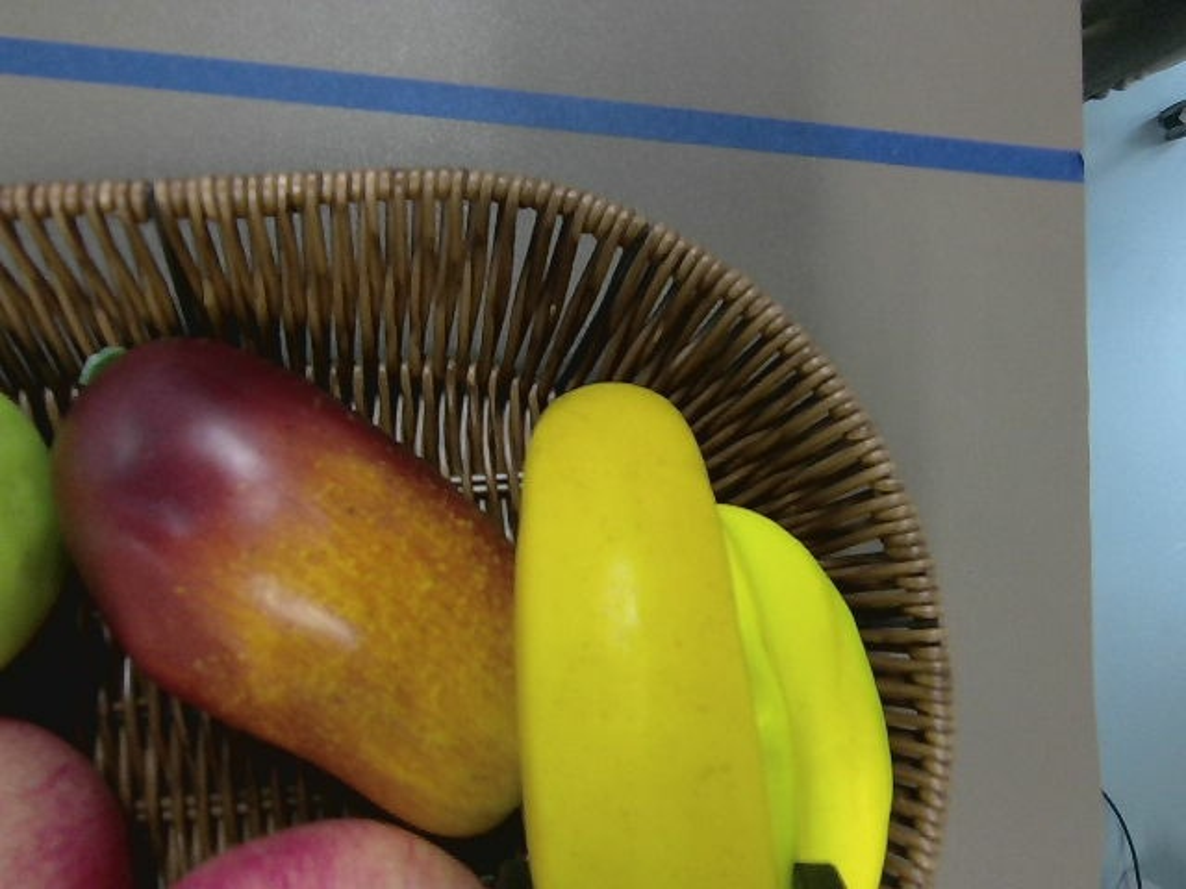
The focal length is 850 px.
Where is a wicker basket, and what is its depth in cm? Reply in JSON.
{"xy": [447, 297], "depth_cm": 20.5}
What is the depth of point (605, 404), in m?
0.158
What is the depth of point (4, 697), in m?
0.187
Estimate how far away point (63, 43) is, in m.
0.222
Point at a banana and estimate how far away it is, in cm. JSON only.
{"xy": [643, 767], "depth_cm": 11.7}
